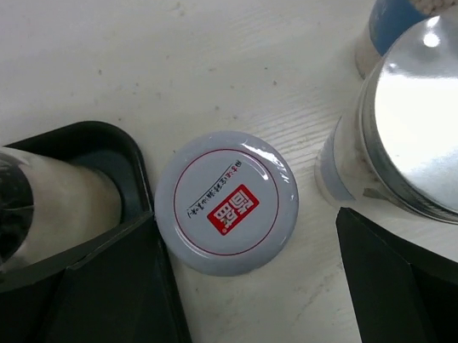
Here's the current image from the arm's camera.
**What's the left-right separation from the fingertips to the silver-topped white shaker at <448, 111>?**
5.3 cm right

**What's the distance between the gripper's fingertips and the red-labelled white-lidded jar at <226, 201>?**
1.5 cm

